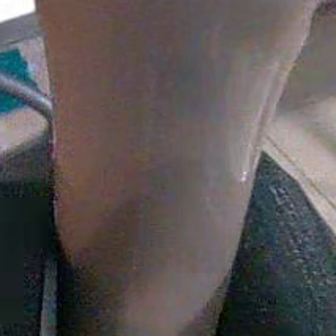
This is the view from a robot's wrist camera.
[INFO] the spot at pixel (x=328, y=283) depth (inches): 2.7
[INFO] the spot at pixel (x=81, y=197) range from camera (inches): 2.4
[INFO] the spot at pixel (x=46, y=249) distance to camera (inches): 2.7
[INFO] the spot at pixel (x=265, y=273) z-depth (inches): 2.7
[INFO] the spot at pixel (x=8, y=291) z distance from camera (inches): 2.5
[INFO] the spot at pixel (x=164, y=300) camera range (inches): 2.6
